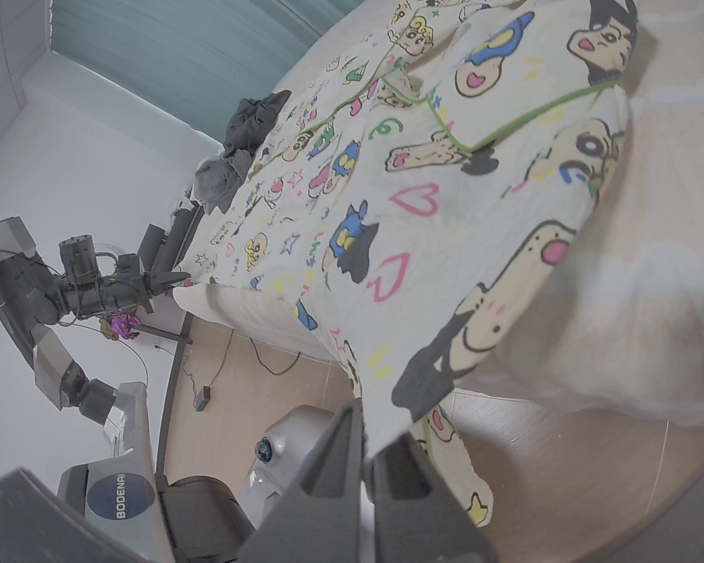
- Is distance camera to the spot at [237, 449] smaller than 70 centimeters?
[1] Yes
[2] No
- 2
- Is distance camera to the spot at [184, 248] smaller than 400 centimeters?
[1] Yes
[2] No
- 1
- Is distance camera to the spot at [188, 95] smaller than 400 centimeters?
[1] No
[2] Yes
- 2
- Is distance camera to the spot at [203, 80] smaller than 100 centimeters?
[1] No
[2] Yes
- 1
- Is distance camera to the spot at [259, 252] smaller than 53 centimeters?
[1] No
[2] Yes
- 2
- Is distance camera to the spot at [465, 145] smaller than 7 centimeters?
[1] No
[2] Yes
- 1
